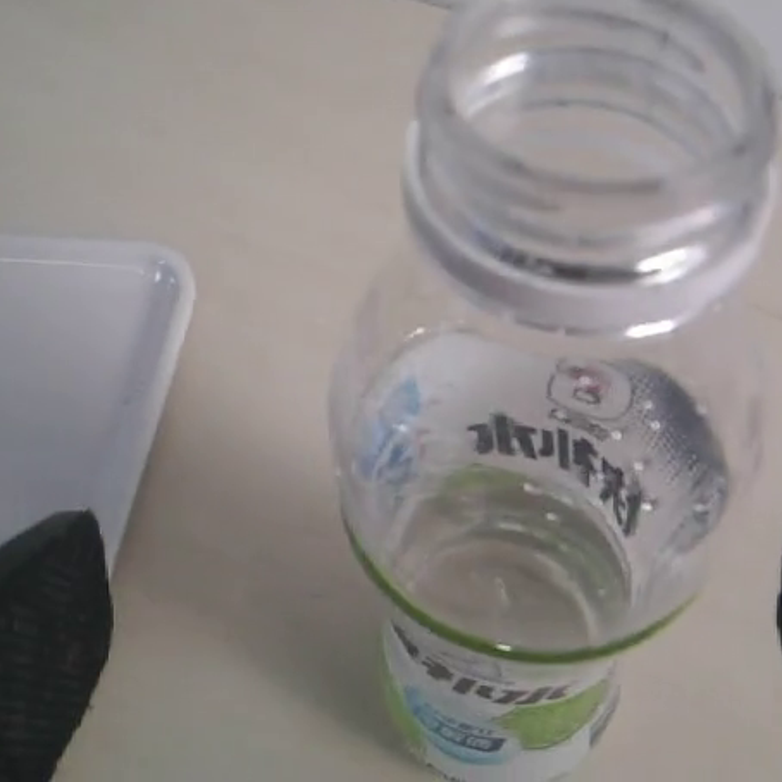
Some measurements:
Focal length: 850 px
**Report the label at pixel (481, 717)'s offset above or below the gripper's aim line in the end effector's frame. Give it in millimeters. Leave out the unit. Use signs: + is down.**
75

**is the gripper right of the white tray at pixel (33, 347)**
Yep

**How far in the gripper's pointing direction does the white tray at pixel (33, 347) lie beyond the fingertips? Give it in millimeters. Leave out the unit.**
230

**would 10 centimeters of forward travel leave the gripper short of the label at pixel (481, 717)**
Nope

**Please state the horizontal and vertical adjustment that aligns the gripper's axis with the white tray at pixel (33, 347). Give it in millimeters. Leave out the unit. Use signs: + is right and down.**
(-166, 54)

